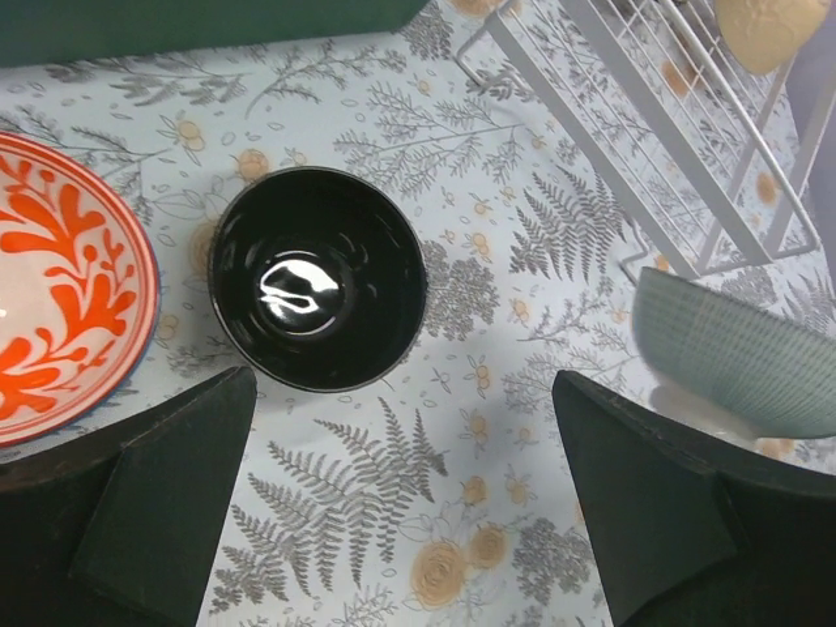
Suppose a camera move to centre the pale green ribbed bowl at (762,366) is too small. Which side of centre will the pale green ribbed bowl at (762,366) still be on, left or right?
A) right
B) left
A

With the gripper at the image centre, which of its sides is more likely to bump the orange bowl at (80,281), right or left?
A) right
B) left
B

